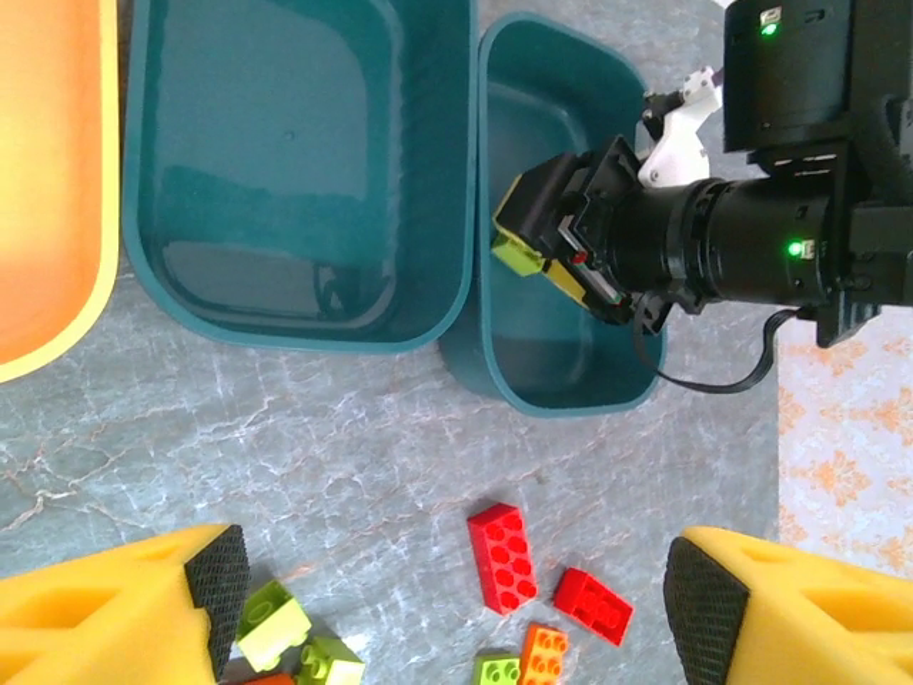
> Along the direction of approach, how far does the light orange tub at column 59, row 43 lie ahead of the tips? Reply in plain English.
For the fingertips to be even with the light orange tub at column 59, row 43, the arm must advance 21.3 centimeters.
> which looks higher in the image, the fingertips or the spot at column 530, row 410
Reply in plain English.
In the image, the spot at column 530, row 410 appears higher than the fingertips.
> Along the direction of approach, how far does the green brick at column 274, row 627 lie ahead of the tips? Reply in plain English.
For the fingertips to be even with the green brick at column 274, row 627, the arm must advance 11.3 centimeters.
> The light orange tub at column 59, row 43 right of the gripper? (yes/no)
no
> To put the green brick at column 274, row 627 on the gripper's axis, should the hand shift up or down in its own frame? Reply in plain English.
For pointing at the green brick at column 274, row 627, the required vertical shift in the gripper frame is down.
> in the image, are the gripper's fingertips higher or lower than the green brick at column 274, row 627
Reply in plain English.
The gripper's fingertips are higher in the image.
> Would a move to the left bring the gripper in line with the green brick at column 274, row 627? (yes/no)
yes
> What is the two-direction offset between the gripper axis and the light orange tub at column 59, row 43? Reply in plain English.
The in-plane displacement from the gripper axis to the light orange tub at column 59, row 43 amounts to 18.1 centimeters to the left and 8.5 centimeters up.
